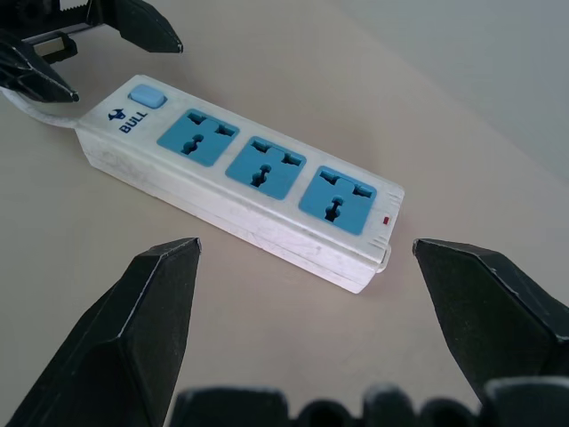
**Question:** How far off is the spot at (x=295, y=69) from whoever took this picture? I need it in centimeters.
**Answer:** I'd estimate 29.8 cm.

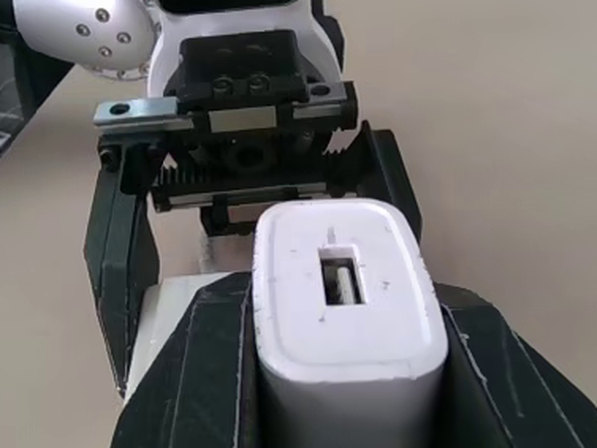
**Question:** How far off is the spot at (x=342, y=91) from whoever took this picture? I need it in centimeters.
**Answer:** I'd estimate 17.8 cm.

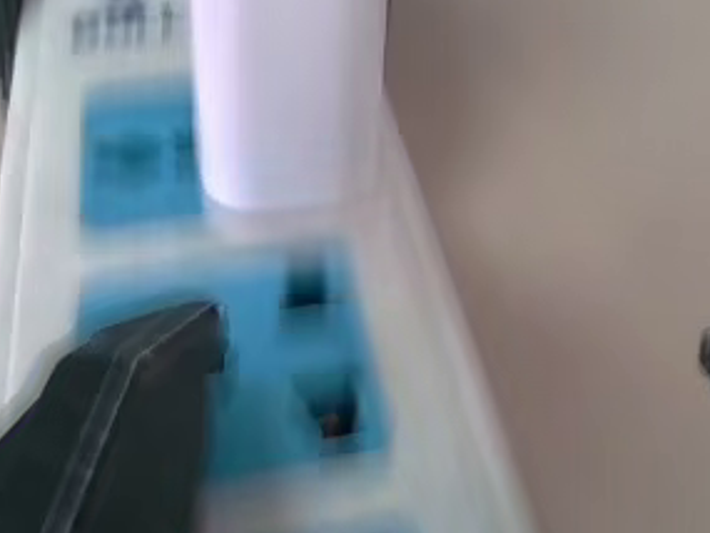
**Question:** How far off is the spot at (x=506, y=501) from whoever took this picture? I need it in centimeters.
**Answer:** I'd estimate 10.7 cm.

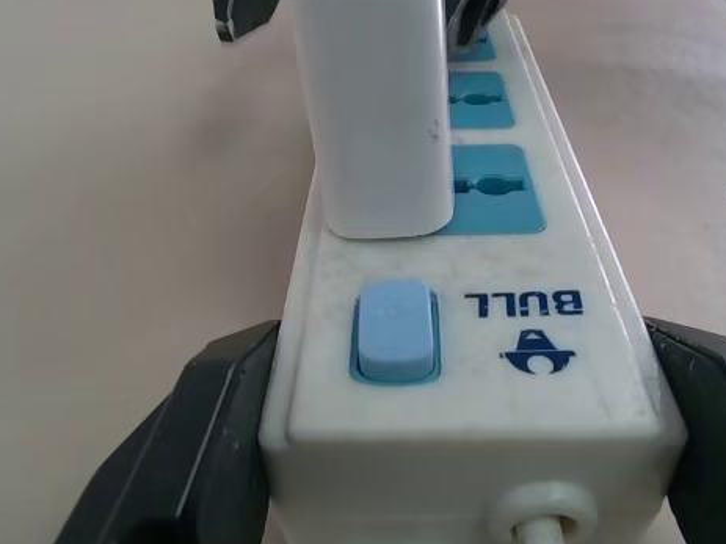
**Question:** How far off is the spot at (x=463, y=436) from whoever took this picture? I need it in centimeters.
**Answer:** I'd estimate 7.6 cm.

